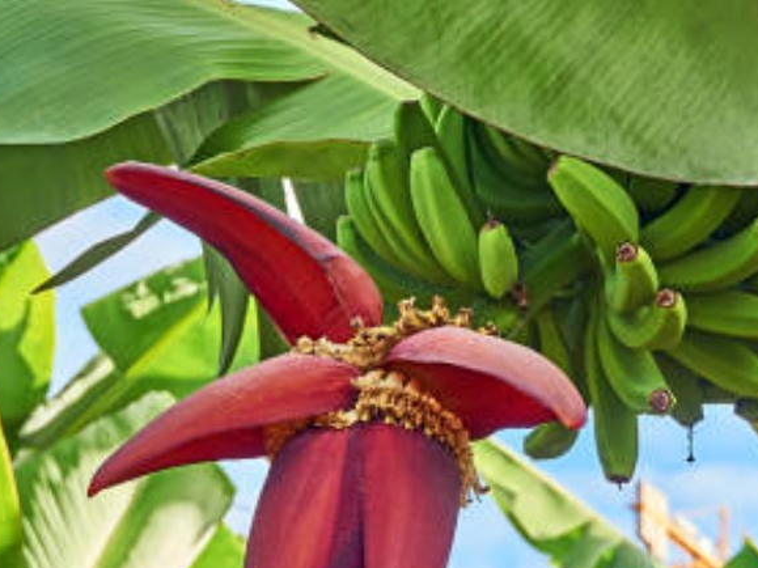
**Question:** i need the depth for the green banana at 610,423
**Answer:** 2.12 meters

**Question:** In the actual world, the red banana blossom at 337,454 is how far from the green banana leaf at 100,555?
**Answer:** 2.23 meters

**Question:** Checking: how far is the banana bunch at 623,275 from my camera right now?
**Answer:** 1.98 meters

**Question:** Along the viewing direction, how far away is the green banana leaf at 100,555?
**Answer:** 3.69 meters

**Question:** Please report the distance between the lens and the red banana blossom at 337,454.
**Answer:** 1.50 meters

